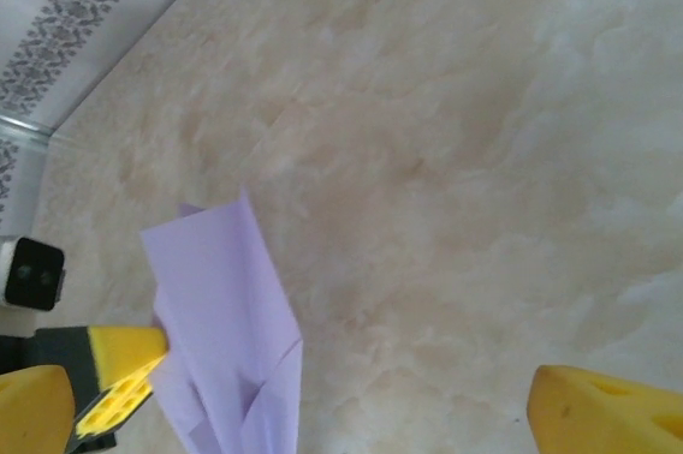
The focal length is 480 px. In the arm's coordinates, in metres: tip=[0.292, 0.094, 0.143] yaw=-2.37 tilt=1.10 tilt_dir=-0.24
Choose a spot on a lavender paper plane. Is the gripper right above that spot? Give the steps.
Lavender paper plane: pixel (227, 381)
Spot straight below the gripper: (555, 399)
Error right in the picture ≈ -0.130 m
Error up in the picture ≈ 0.012 m
Picture right, in the arm's axes = (cos(yaw), sin(yaw)) = (cos(-2.37), sin(-2.37)) = (-0.717, -0.697)
Picture up, in the arm's axes = (-sin(yaw), cos(yaw)) = (0.697, -0.717)
Move = error right × picture right + error up × picture up = -0.130 × (-0.717, -0.697) + 0.012 × (0.697, -0.717) = (0.102, 0.082) m
New position = tip + move = (0.292, 0.094) + (0.102, 0.082) = (0.394, 0.176) m
Length of the move = √(0.102² + 0.082²) = 0.131 m
Lined up (within 0.02 m)? 0.131 ≥ 0.02, so no
